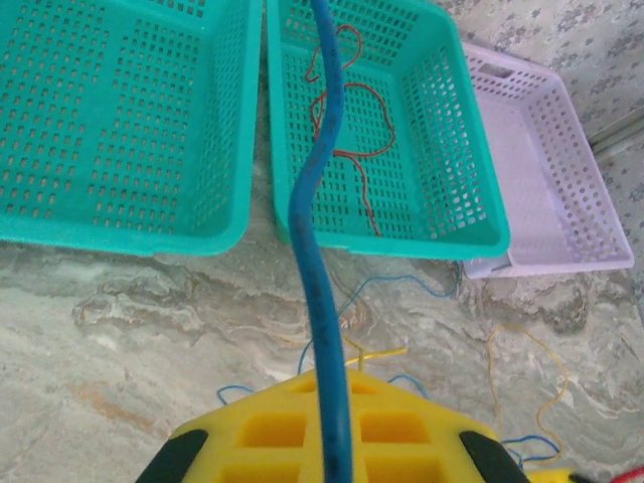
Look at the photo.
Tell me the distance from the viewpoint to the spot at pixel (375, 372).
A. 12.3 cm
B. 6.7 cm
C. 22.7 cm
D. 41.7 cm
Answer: D.
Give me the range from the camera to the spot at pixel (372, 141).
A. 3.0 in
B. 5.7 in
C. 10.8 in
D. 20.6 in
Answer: D.
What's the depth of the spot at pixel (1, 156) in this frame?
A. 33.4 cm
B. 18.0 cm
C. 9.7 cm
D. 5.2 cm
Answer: A.
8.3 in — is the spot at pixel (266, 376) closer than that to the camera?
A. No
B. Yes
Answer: A.
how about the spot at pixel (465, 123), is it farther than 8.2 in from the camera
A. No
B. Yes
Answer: B.
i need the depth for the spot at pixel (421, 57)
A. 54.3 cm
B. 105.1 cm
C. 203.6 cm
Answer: A.
